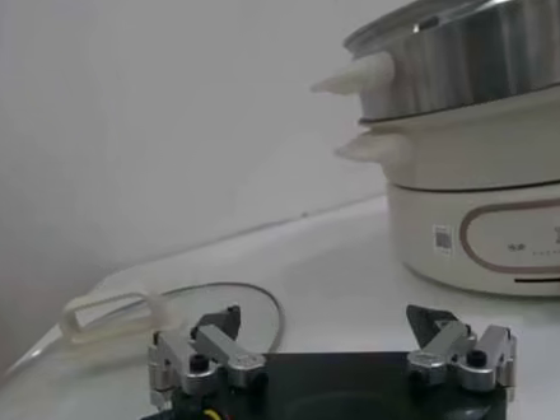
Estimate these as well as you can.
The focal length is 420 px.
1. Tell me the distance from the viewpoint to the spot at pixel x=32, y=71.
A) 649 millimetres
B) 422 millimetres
A)
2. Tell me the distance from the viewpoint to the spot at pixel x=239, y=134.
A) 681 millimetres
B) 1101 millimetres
A)
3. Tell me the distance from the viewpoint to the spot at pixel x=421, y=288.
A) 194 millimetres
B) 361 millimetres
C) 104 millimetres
B)
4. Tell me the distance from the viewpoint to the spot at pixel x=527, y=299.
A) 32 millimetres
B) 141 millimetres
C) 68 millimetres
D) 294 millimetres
D)
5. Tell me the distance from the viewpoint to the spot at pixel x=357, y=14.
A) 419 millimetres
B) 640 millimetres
B)
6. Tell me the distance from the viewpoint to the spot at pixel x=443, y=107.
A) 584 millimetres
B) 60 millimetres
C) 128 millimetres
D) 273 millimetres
D)
